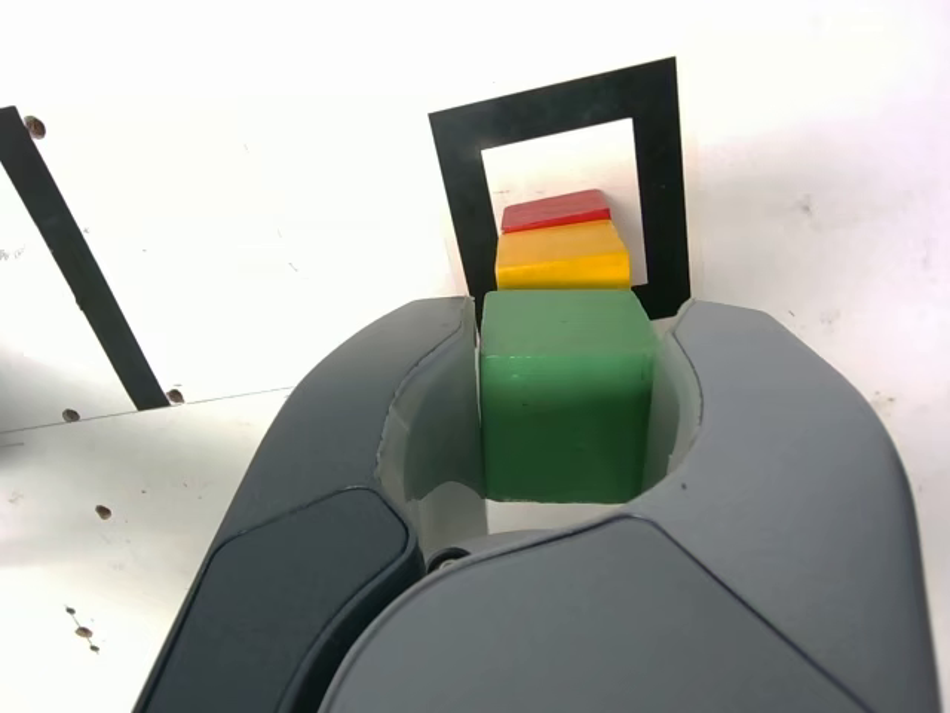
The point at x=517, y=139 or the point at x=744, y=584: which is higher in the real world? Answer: the point at x=744, y=584
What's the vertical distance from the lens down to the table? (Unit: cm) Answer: 25.2 cm
